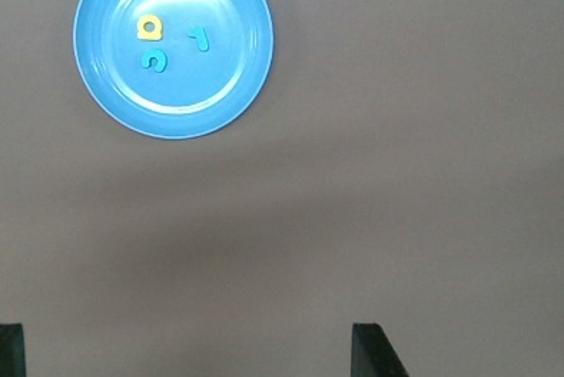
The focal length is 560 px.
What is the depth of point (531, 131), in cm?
59.9
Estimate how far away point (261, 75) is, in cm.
56.1
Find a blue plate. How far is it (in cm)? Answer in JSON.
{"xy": [221, 83], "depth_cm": 57.2}
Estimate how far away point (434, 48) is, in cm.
58.1
